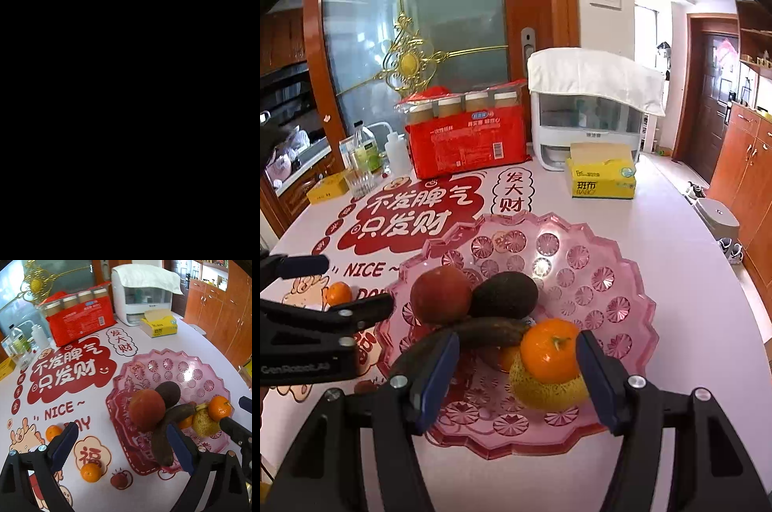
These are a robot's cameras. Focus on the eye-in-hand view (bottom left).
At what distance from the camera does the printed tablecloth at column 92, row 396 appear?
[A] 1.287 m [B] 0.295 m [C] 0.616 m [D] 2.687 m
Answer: [B] 0.295 m
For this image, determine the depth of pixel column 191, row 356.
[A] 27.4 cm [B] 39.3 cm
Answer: [A] 27.4 cm
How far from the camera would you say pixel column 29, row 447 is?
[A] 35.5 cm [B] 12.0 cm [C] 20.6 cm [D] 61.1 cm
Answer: [C] 20.6 cm
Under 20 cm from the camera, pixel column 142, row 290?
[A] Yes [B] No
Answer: [B] No
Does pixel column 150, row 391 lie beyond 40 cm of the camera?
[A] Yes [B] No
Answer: [B] No
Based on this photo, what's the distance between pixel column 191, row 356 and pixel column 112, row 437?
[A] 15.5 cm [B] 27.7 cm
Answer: [B] 27.7 cm
